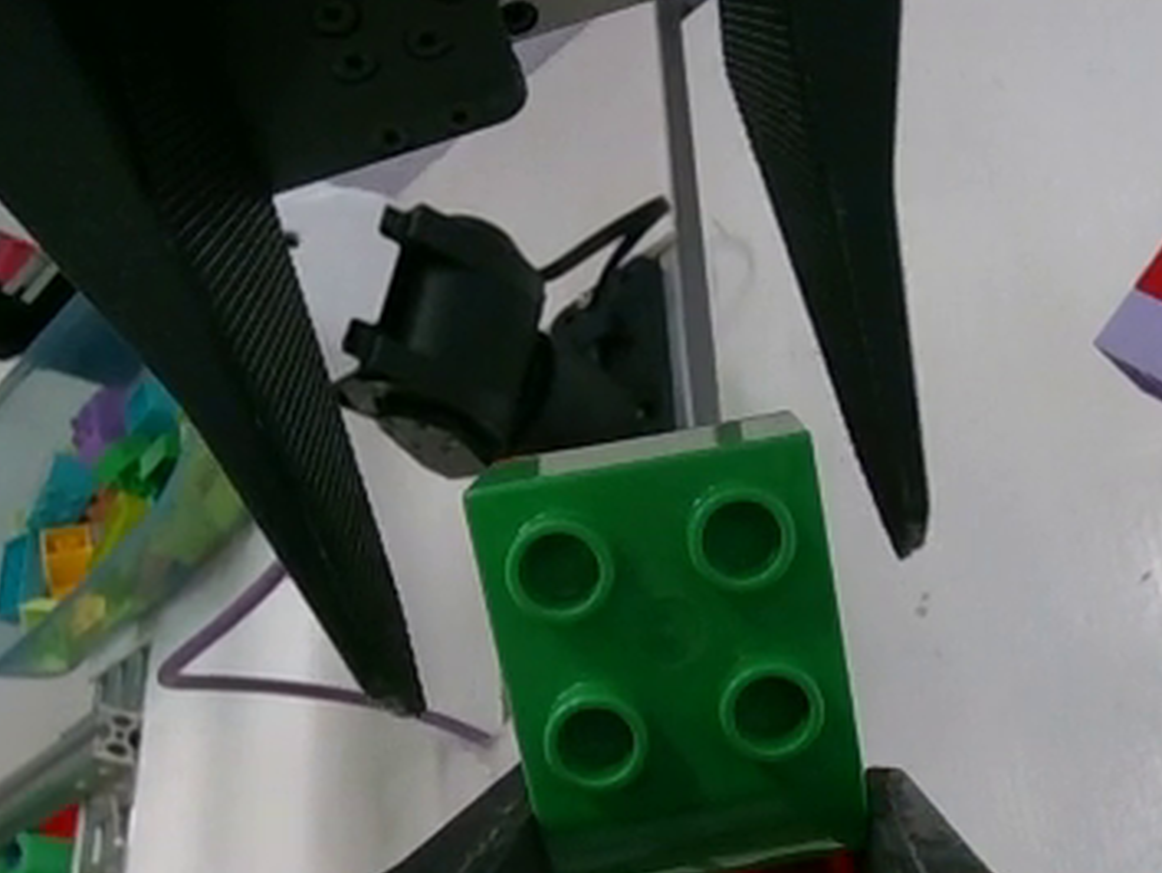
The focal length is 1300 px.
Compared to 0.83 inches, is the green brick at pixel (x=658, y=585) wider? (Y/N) Y
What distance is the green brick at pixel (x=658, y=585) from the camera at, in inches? ~4.7 inches
